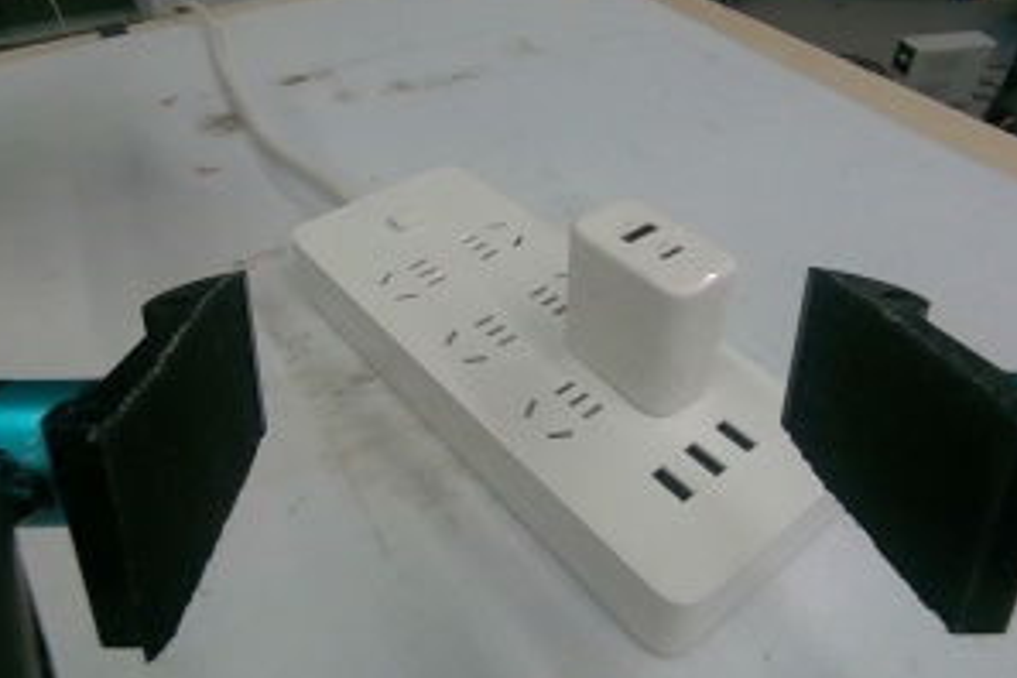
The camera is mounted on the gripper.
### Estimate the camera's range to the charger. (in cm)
20.7 centimetres

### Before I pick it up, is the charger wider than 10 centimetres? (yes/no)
no

